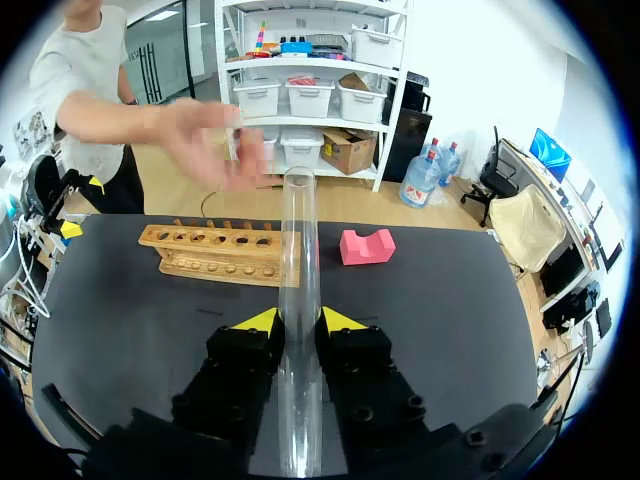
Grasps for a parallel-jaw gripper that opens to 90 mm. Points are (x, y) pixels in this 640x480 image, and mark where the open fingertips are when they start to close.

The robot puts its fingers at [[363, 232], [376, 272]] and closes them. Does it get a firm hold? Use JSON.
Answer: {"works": true}

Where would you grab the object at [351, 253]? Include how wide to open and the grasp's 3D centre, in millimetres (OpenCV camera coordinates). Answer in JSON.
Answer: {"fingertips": [[363, 232], [370, 272]], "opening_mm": 82, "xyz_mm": [101, 31, 341]}

